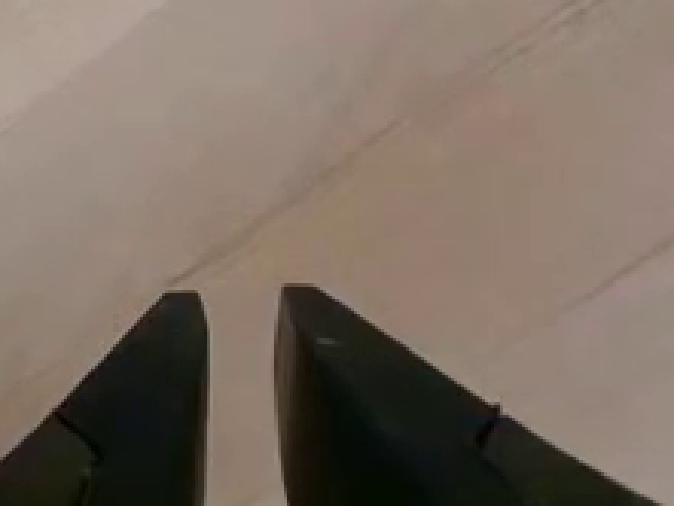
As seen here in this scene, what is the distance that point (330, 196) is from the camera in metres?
0.199

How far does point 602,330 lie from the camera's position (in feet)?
0.660

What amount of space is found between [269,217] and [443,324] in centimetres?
3.9

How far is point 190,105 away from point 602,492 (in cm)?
14.2

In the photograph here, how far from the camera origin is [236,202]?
0.656 feet

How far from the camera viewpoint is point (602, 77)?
0.194m

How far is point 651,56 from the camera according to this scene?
193mm

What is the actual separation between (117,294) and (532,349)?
82mm

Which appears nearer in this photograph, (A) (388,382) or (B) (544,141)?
(A) (388,382)

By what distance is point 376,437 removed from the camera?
0.074 meters

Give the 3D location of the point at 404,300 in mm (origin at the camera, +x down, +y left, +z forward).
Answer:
(9, -12, 202)

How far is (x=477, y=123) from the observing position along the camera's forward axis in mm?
196

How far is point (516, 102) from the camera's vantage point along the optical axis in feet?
0.640

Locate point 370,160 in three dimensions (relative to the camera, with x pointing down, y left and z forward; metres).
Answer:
(-0.018, -0.006, 0.198)

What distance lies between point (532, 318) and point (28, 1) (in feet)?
0.388

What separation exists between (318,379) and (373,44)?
0.120 meters

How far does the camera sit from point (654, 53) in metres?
0.192

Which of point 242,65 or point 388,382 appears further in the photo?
point 242,65

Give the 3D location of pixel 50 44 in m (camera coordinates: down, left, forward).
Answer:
(-0.043, 0.059, 0.196)

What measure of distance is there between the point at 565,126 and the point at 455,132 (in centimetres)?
2.0

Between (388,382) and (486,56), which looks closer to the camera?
(388,382)
